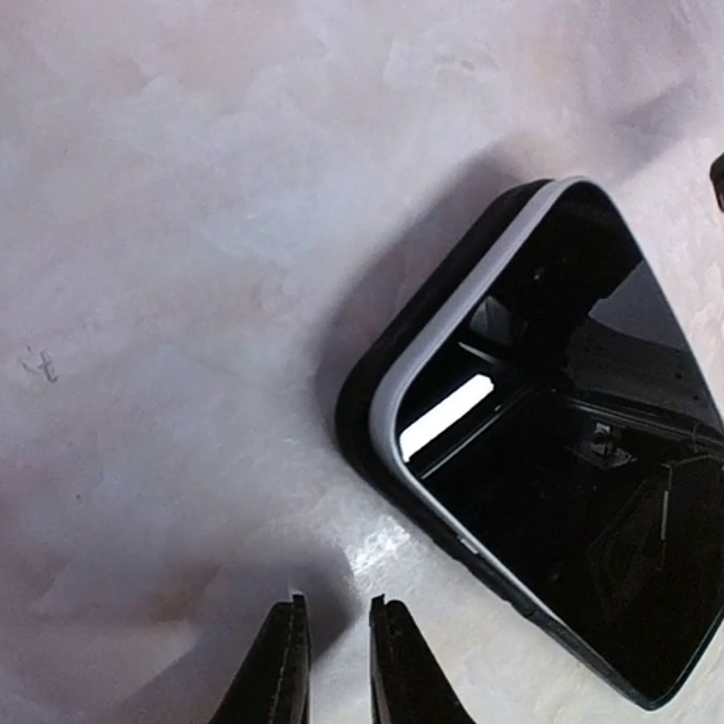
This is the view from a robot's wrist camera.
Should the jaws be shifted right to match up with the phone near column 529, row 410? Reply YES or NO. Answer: YES
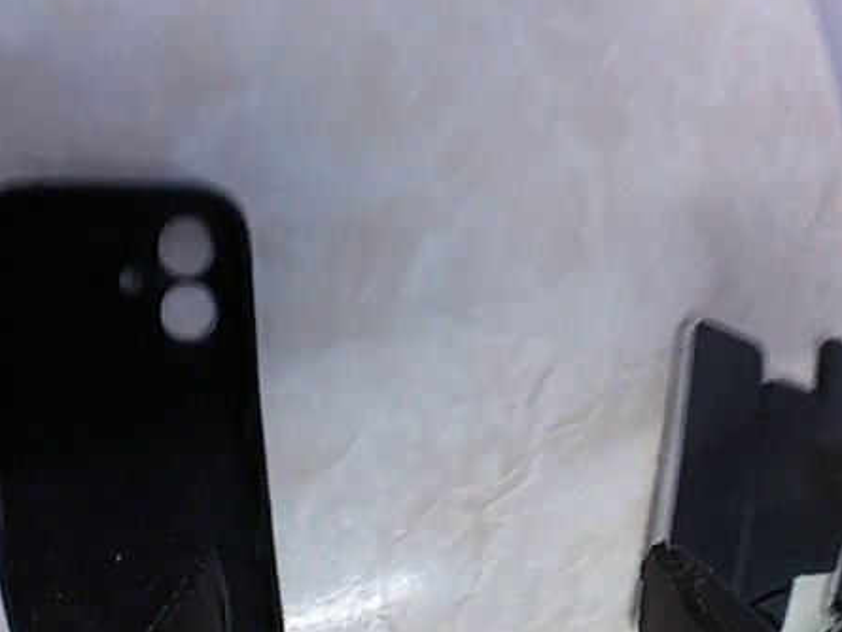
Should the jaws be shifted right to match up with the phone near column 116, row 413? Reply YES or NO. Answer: NO
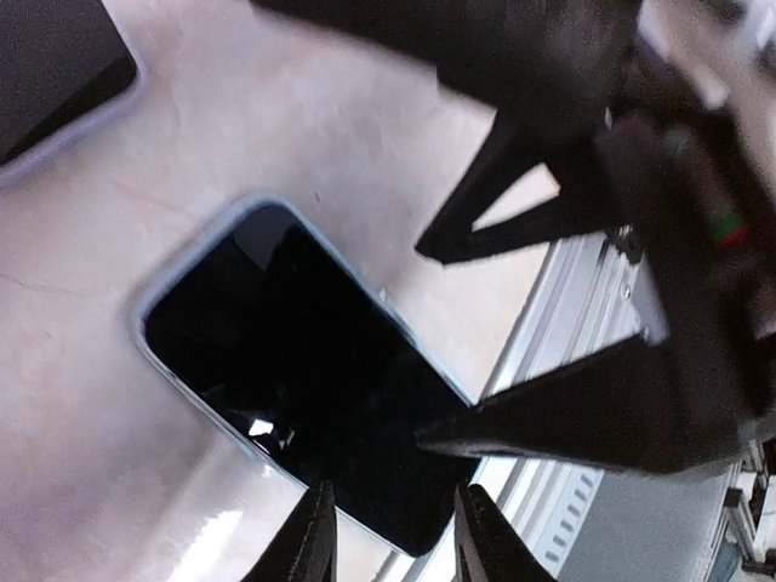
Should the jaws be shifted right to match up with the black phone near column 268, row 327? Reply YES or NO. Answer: NO
